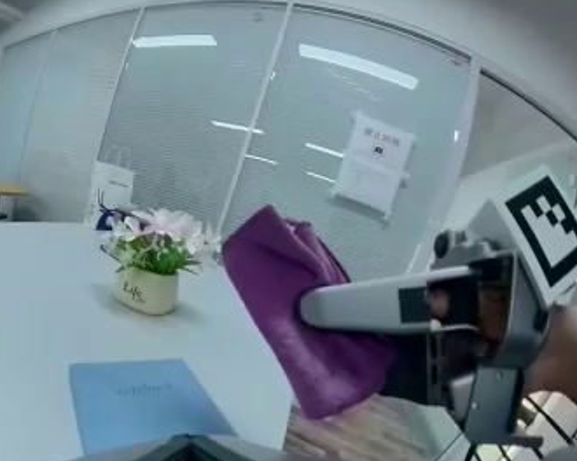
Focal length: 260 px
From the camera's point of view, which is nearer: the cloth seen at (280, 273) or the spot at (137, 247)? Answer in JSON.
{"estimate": "cloth seen at (280, 273)"}
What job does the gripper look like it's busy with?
Handling a purple cloth.
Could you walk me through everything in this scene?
A white table holds a blue notebook and a pale pot of light-coloured flowers with green leaves. To the right, a gripper device with a black-and-white square marker is beside a purple cloth held up near the table's edge. Behind them are glass partitions with blinds, a posted paper sign and reflections of ceiling lights.
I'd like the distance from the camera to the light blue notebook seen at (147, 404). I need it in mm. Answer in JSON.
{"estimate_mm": 196}
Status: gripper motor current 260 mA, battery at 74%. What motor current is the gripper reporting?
The gripper motor current is 260 mA.
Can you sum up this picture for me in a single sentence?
A gripper holds a purple cloth beside a white table with a potted flower arrangement and a blue notebook, in a room with glass partitions.
